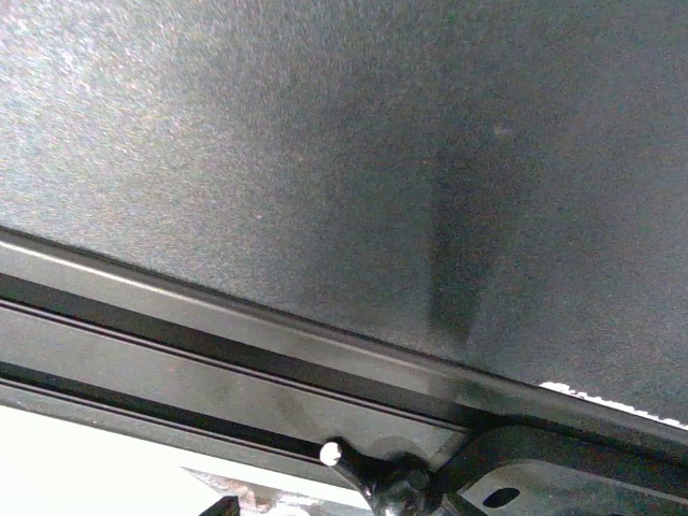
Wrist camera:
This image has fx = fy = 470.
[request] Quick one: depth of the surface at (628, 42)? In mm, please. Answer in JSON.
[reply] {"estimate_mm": 62}
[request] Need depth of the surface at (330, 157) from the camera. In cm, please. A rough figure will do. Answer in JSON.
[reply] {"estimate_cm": 7}
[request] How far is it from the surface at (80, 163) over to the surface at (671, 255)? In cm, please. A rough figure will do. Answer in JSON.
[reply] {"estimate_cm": 10}
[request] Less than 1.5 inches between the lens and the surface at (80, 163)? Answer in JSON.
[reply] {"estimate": false}
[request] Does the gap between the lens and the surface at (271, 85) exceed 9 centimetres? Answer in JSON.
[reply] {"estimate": false}
